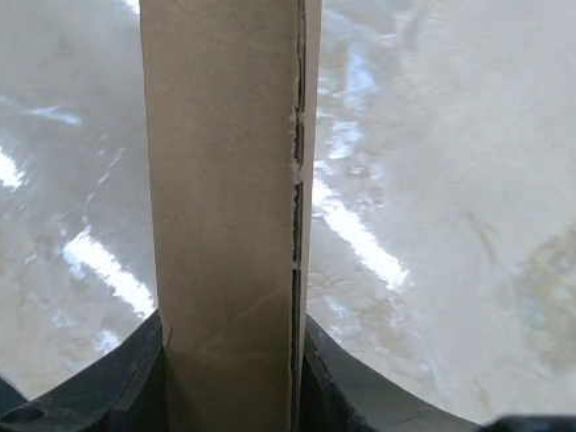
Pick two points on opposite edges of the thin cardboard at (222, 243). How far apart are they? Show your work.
Physical span ≈ 3.1 cm
Edges: (155, 243), (307, 243)
Span in the image = 307 − 155 = 152 px
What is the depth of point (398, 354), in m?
0.29
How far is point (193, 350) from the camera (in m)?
0.11
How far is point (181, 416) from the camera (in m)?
0.12
